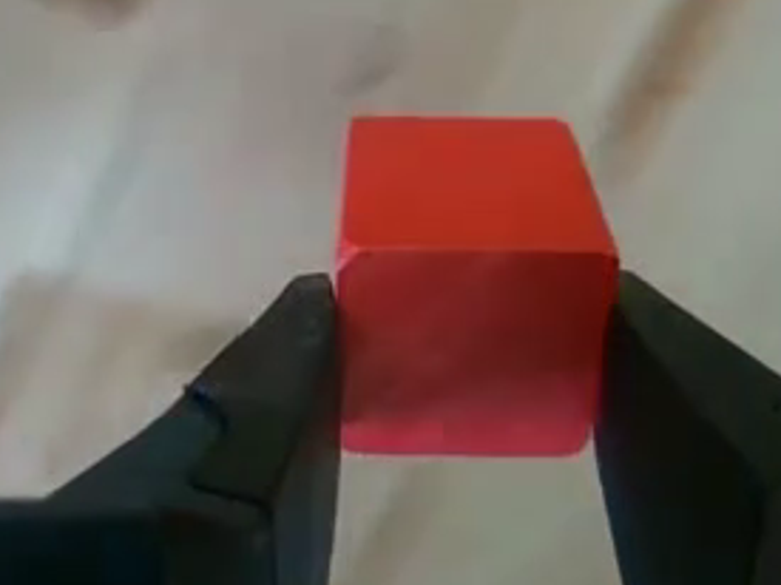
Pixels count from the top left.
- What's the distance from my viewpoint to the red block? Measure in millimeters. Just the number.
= 91
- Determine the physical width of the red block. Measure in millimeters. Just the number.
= 27
